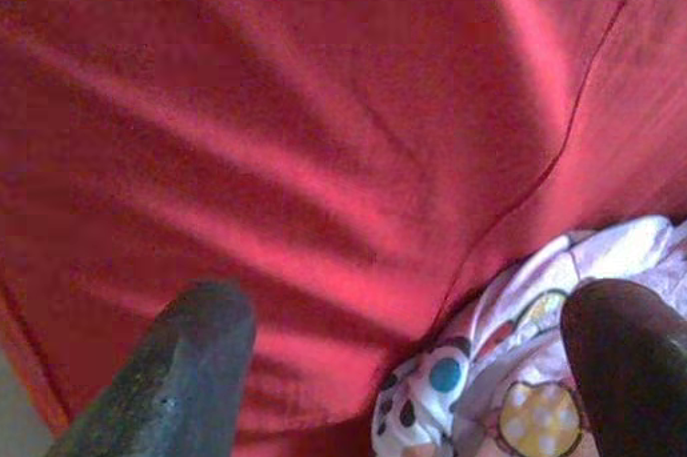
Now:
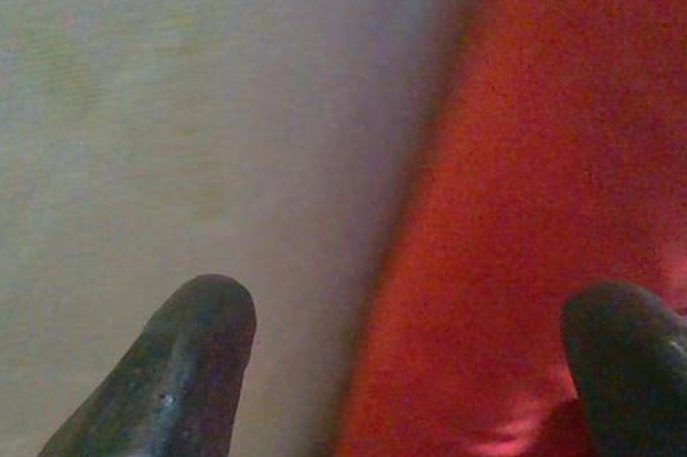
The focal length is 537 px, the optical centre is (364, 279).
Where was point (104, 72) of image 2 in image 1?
out of view
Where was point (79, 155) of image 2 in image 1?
out of view
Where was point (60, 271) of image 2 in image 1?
out of view
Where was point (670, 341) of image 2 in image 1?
on the gripper
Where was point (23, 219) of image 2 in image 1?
out of view
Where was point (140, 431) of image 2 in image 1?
on the gripper
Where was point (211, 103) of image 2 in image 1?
out of view
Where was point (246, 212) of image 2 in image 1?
out of view
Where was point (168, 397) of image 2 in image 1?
on the gripper
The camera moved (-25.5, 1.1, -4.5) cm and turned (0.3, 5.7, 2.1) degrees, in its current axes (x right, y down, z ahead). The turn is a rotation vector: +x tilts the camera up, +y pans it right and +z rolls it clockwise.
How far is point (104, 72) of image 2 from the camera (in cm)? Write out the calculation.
Same point in image 1: out of view, so can't triangulate
Depth by eye ≈ 21.7 cm
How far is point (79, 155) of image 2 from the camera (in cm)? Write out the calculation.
Same point in image 1: out of view, so can't triangulate
Depth by eye ≈ 23.1 cm
